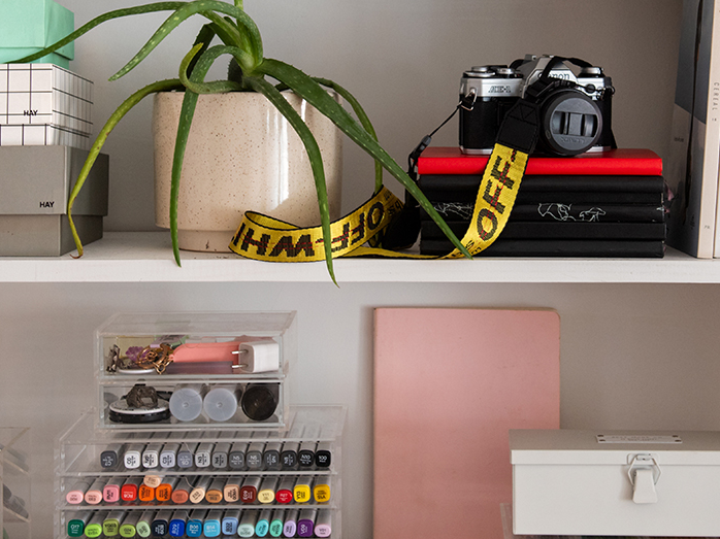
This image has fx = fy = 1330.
1. How far away from the viewer does the clear acrylic marker organizer seen at (202, 506) sit? Tell me briefly.
The clear acrylic marker organizer seen at (202, 506) sits about 121 centimetres away.
2. Please tell me the depth of the spot at (109, 463) as seen from the camera. Tell me briefly.
Estimated at 120 centimetres.
3. The spot at (635, 173) vs the spot at (658, 336): is the first one nearer the camera?
Yes
